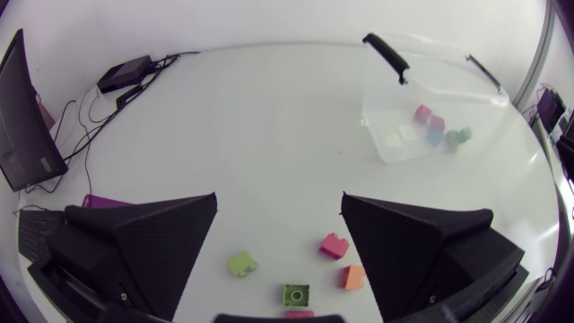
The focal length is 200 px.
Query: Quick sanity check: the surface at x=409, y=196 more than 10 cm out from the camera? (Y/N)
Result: Y.
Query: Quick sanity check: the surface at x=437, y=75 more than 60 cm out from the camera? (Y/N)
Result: N.
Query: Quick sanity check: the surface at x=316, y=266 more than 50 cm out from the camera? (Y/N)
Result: N.
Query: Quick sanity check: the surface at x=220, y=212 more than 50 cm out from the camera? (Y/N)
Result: N.
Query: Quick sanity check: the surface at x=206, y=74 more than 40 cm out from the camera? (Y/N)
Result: Y.
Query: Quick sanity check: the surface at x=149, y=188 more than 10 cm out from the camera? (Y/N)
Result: Y.
